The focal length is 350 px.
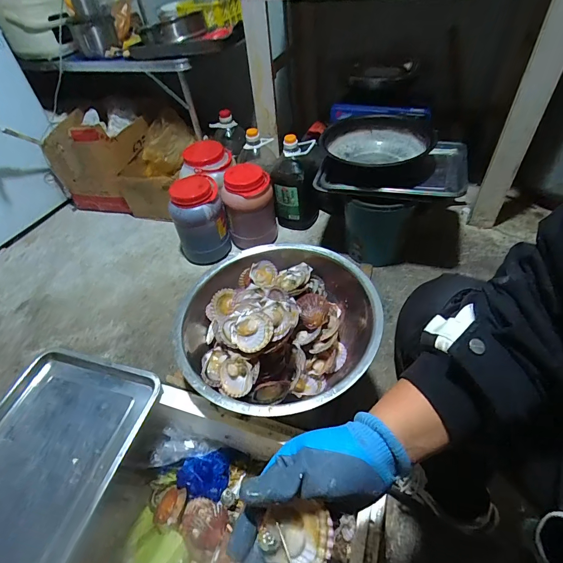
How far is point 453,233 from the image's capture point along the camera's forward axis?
124.1 centimetres

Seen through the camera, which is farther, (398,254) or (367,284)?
(398,254)

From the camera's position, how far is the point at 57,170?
149.4 centimetres

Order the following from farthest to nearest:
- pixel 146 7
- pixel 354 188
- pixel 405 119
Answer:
pixel 146 7, pixel 405 119, pixel 354 188

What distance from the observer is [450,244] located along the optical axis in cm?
122.7

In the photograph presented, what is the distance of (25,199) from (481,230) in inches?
71.50

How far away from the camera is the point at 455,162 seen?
3.496 feet

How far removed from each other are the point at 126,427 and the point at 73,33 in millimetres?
1509

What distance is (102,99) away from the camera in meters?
1.552

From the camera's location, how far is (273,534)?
1.027 ft

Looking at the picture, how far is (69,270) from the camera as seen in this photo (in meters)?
1.304

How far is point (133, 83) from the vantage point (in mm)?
1377

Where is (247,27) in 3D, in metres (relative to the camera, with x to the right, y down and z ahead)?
(-0.112, -0.841, 1.167)

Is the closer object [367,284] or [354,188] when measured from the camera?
[367,284]

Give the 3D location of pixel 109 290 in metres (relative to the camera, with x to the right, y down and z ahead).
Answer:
(-0.620, 0.034, 1.269)

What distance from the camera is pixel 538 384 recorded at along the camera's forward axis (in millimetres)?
306

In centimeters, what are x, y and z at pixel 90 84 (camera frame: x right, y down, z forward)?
(-80.5, -82.8, 148.2)

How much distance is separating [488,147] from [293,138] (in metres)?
0.722

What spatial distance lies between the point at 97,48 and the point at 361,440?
1.675 meters

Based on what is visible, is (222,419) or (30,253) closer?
(222,419)

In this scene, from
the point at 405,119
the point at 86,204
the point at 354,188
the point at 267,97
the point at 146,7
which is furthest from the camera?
the point at 146,7

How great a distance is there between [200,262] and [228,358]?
768 mm

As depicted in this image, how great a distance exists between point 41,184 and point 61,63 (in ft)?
1.615
